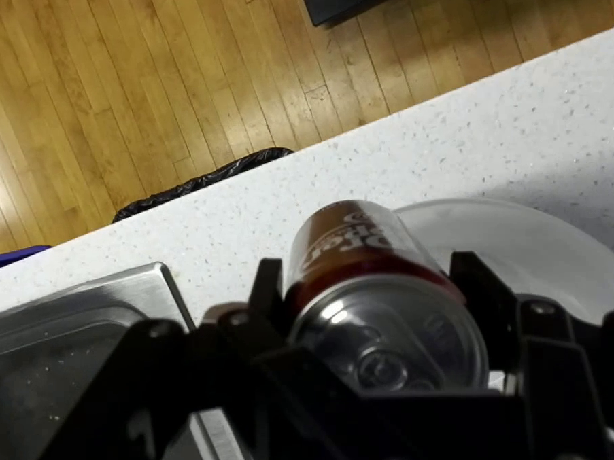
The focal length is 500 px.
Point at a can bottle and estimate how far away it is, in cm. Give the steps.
Pixel: (383, 321)
Endpoints: (285, 300), (460, 291)
Size in pixels = √((460 - 285)² + (300 - 291)²) = 175 px
Physical size ≈ 4.8 cm
Distance = focal length × physical size / size in pixels = 500 × 4.8 / 175 = 13.7 cm
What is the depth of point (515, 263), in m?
0.28
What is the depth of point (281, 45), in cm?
120.7
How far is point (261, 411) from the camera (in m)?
0.11
